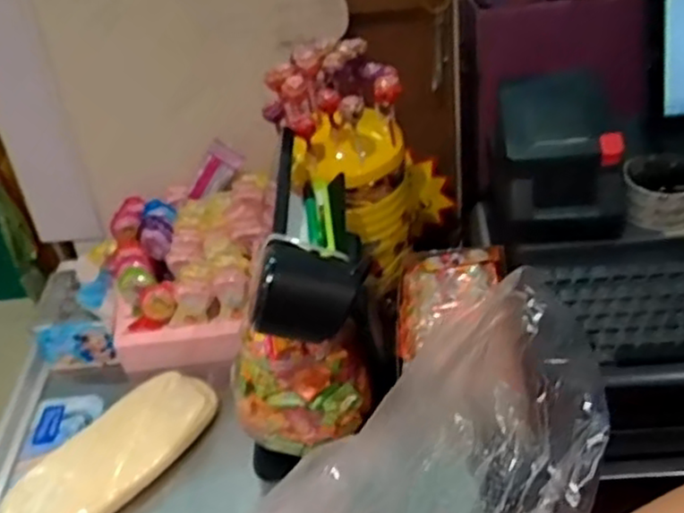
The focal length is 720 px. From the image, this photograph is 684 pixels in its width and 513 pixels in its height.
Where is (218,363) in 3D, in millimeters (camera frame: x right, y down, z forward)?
(-149, 132, 881)

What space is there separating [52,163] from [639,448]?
2.498 ft

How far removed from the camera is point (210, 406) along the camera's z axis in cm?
82.1

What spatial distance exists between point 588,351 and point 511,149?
0.763 feet

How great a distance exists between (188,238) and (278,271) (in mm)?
323

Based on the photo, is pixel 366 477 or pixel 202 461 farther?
pixel 202 461

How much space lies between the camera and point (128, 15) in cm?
86.4

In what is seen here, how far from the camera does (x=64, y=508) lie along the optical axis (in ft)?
2.39

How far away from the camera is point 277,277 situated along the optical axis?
577 millimetres

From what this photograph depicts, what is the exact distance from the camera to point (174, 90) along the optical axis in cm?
90.8

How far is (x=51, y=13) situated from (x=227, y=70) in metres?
0.20

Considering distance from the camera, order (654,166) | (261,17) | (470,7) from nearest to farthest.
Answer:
(654,166) → (261,17) → (470,7)

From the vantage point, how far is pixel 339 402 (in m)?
0.69

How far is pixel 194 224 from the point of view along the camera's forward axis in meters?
0.87

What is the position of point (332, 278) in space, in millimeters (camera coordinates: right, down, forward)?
(-7, 19, 588)

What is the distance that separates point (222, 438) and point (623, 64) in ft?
2.44

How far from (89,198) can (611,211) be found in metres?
0.64

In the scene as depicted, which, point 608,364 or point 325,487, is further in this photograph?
point 608,364

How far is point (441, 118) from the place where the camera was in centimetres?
91.3

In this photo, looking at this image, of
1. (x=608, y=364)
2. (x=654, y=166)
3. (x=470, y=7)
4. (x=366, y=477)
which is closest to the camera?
(x=366, y=477)

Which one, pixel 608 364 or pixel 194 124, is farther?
pixel 194 124

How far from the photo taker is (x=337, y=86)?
744mm

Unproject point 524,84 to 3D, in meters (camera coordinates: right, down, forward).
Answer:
(0.219, -0.206, 0.860)
